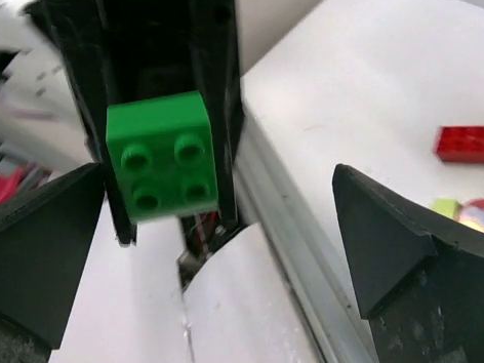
Prompt: Sorting the green brick at pixel (x=158, y=139) and the red lego at pixel (x=461, y=145) by pixel x in ascending order, which comes first, the red lego at pixel (x=461, y=145) or the green brick at pixel (x=158, y=139)?
Response: the green brick

Prompt: Suppose the green brick at pixel (x=158, y=139) gets nudged to the right in the picture; would it end up more centred?
Response: yes

Prompt: Which way does the red lego at pixel (x=461, y=145) travel if it's shoved outward, away from the photo's middle, left or right?
Response: right

